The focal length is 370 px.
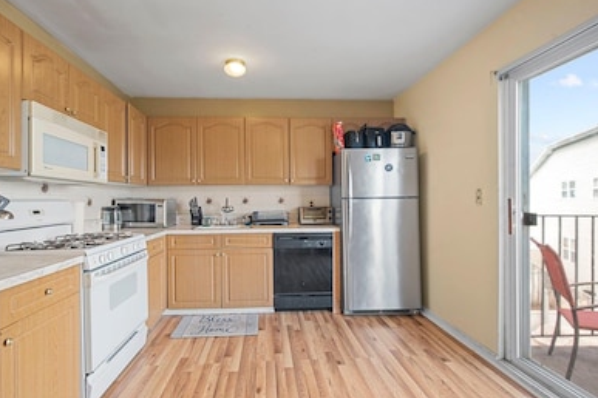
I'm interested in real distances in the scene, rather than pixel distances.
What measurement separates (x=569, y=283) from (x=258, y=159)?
2946 millimetres

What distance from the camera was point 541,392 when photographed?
2.09m

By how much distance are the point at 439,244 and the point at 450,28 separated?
5.82 ft

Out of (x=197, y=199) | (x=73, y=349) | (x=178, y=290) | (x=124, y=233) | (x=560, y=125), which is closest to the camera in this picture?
(x=73, y=349)

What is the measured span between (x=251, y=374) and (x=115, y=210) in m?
2.22

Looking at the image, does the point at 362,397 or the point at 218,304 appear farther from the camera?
the point at 218,304

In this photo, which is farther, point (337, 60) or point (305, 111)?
point (305, 111)

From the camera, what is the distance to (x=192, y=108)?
4184mm

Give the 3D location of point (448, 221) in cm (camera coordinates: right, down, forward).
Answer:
(128, 20, 323)

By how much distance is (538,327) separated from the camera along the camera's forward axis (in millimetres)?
2519

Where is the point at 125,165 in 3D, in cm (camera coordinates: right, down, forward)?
(-167, -31, 343)

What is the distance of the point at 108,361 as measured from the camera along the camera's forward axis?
2.12 meters

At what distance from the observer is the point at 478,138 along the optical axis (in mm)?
2823

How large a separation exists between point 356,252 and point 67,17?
117 inches

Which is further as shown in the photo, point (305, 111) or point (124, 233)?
point (305, 111)

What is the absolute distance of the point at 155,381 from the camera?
7.30 ft

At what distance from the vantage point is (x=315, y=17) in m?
2.47

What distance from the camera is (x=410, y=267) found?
363 cm

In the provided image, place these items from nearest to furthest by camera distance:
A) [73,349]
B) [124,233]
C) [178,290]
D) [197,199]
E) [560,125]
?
[73,349] < [560,125] < [124,233] < [178,290] < [197,199]

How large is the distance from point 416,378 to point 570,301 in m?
0.99

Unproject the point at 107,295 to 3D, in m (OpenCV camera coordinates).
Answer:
(-1.17, 0.59, 2.13)

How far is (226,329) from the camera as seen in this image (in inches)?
126

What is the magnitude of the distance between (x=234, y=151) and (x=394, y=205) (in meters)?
1.83
